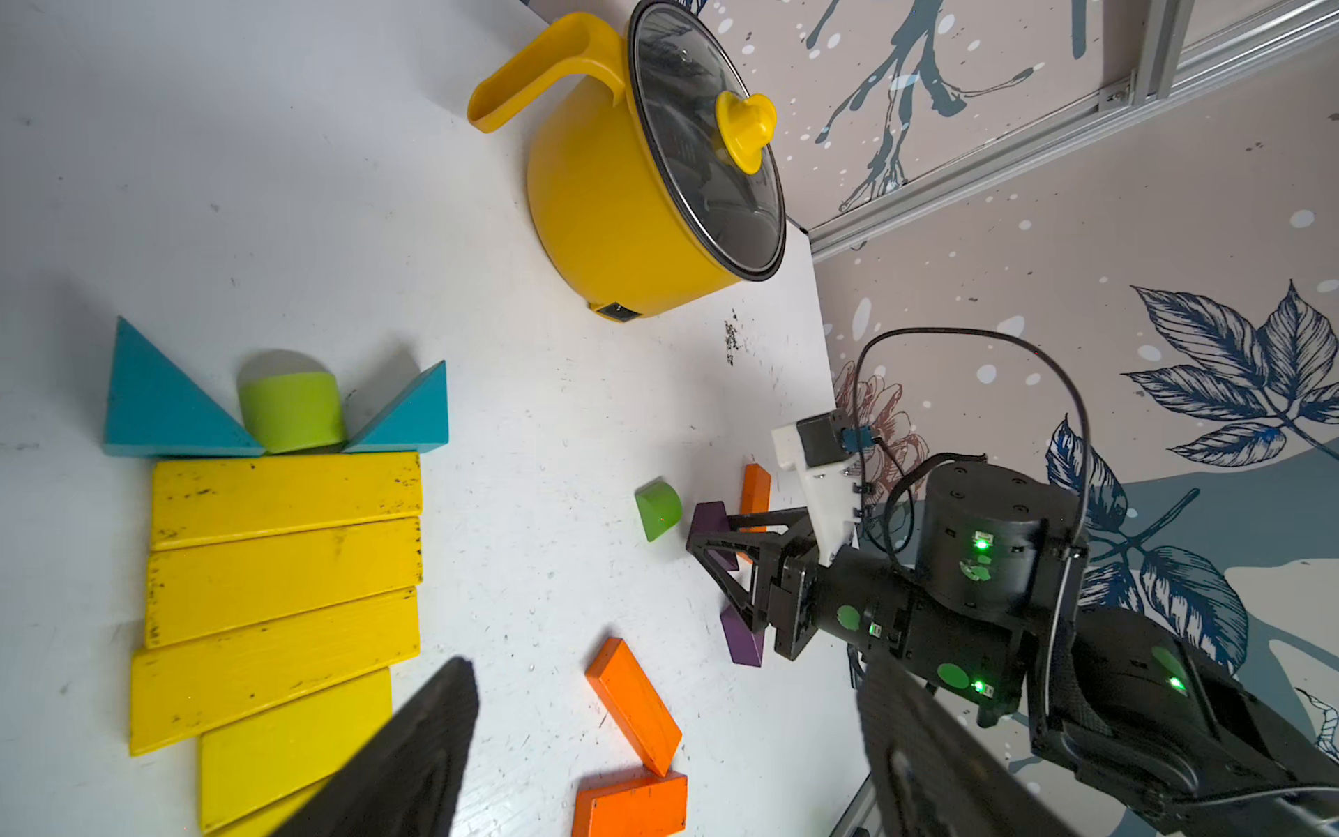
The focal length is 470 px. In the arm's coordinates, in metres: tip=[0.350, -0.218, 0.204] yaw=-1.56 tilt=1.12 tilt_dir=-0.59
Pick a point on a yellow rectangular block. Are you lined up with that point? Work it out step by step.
Yellow rectangular block: pixel (216, 588)
Going straight down, the gripper lands at: (353, 637)
Gap right in the picture ≈ -0.049 m
Gap up in the picture ≈ 0.018 m
Picture right, in the arm's axes = (cos(yaw), sin(yaw)) = (cos(-1.56), sin(-1.56)) = (0.011, -1.000)
Picture up, in the arm's axes = (-sin(yaw), cos(yaw)) = (1.000, 0.011)
Move = gap right × picture right + gap up × picture up = -0.049 × (0.011, -1.000) + 0.018 × (1.000, 0.011) = (0.017, 0.049) m
Goal = tip + move = (0.350, -0.218) + (0.017, 0.049) = (0.367, -0.169) m
Distance to move = √(0.017² + 0.049²) = 0.052 m
Lined up (within 0.02 m)? 0.052 ≥ 0.02, so no
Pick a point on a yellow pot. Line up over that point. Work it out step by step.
Yellow pot: pixel (657, 207)
Going straight down, the gripper lands at: (353, 637)
Gap right in the picture ≈ 0.078 m
Gap up in the picture ≈ 0.211 m
Picture right, in the arm's axes = (cos(yaw), sin(yaw)) = (cos(-1.56), sin(-1.56)) = (0.011, -1.000)
Picture up, in the arm's axes = (-sin(yaw), cos(yaw)) = (1.000, 0.011)
Move = gap right × picture right + gap up × picture up = 0.078 × (0.011, -1.000) + 0.211 × (1.000, 0.011) = (0.212, -0.076) m
Goal = tip + move = (0.350, -0.218) + (0.212, -0.076) = (0.562, -0.294) m
Distance to move = √(0.212² + (-0.076)²) = 0.225 m
Lined up already (within 0.02 m)? 0.225 ≥ 0.02, so no
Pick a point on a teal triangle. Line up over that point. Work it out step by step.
Teal triangle: pixel (164, 420)
Going straight down, the gripper lands at: (353, 637)
Gap right in the picture ≈ -0.077 m
Gap up in the picture ≈ 0.067 m
Picture right, in the arm's axes = (cos(yaw), sin(yaw)) = (cos(-1.56), sin(-1.56)) = (0.011, -1.000)
Picture up, in the arm's axes = (-sin(yaw), cos(yaw)) = (1.000, 0.011)
Move = gap right × picture right + gap up × picture up = -0.077 × (0.011, -1.000) + 0.067 × (1.000, 0.011) = (0.066, 0.078) m
Goal = tip + move = (0.350, -0.218) + (0.066, 0.078) = (0.416, -0.140) m
Distance to move = √(0.066² + 0.078²) = 0.102 m
Lined up already (within 0.02 m)? 0.102 ≥ 0.02, so no
